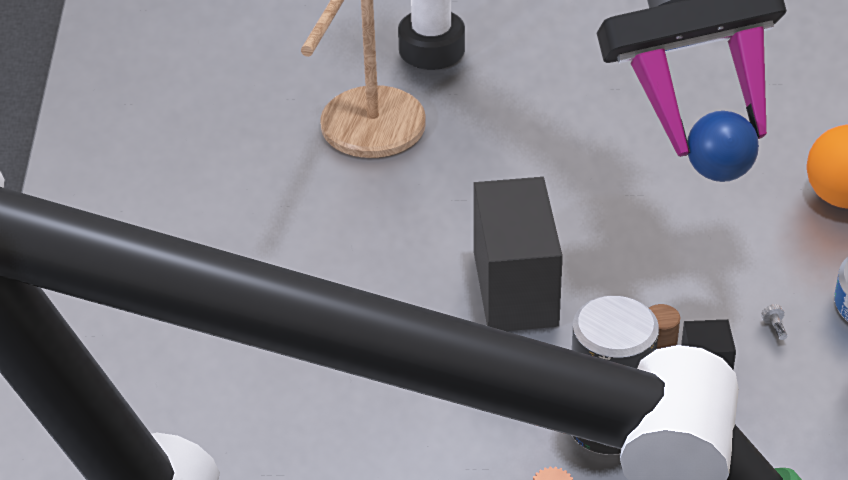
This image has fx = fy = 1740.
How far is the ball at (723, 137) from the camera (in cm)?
136.7
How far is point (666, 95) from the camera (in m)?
1.37
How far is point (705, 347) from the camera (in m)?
1.43
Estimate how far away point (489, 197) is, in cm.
150.5
